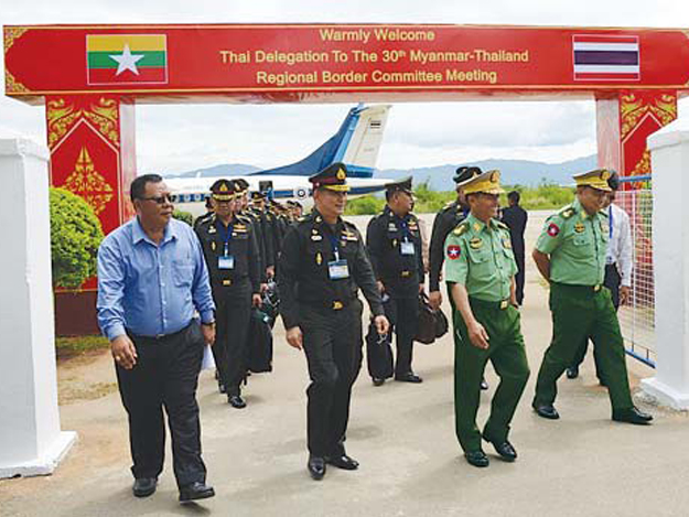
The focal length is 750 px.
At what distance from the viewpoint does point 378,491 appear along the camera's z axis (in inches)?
175

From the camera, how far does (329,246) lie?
479cm

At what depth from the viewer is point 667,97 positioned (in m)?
11.4

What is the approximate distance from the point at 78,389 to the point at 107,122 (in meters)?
4.33

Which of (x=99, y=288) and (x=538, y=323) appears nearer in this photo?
(x=99, y=288)

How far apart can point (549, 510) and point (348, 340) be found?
155 cm

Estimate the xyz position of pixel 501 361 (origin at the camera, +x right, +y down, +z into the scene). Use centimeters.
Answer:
(102, 67, 489)

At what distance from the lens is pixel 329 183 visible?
4781mm

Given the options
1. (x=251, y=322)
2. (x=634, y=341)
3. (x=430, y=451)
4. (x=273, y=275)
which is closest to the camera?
(x=430, y=451)

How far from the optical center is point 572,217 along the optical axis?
568cm

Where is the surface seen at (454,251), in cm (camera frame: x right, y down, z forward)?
(70, -4, 479)

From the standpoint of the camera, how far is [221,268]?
262 inches

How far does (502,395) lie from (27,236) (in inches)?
128

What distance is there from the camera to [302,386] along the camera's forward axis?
735 centimetres

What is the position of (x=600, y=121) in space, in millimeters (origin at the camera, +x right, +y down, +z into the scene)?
(4013, -2145, 11817)

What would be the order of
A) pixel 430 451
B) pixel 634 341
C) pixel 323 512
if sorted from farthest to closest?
pixel 634 341 → pixel 430 451 → pixel 323 512

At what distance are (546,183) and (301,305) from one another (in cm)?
6172

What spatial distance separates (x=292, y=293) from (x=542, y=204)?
186 feet

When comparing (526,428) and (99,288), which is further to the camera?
(526,428)

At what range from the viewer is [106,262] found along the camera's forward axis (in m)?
4.16

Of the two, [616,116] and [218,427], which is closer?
[218,427]

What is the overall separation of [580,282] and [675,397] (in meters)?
1.21

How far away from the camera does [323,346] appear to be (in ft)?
15.3
